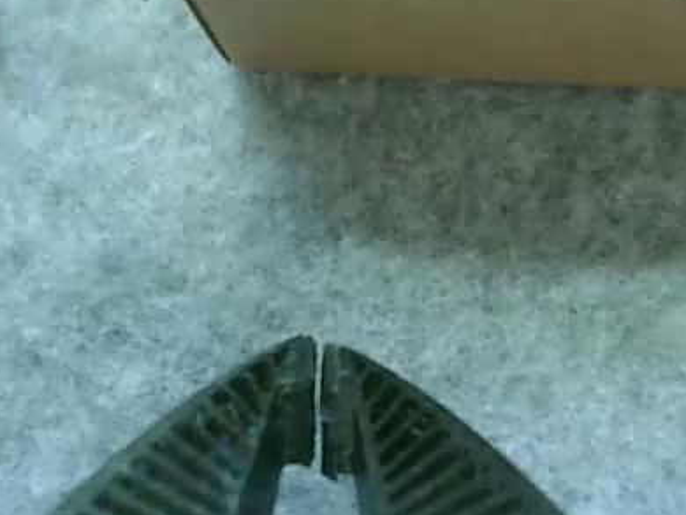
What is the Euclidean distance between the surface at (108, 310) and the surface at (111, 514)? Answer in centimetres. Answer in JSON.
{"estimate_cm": 6.0}
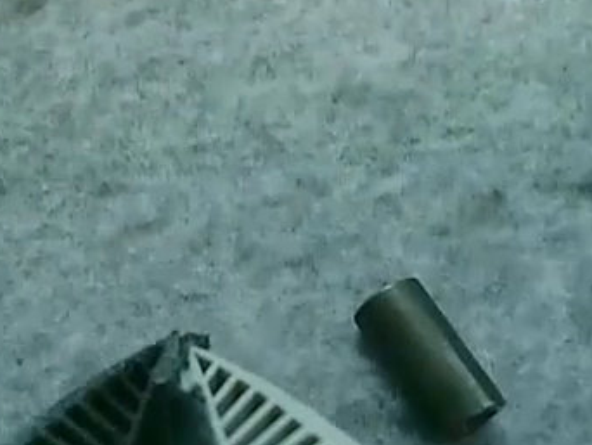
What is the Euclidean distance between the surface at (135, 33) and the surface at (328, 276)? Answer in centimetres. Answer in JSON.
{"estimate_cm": 10.1}
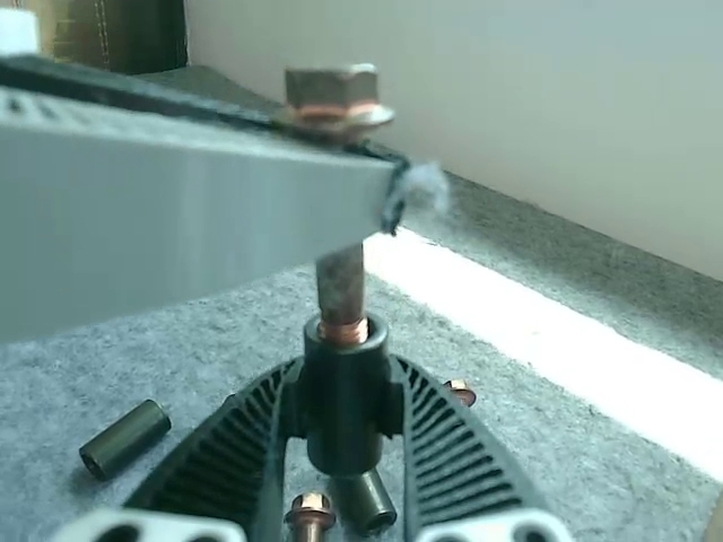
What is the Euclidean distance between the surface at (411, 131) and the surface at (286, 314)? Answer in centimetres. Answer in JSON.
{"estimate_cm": 29.7}
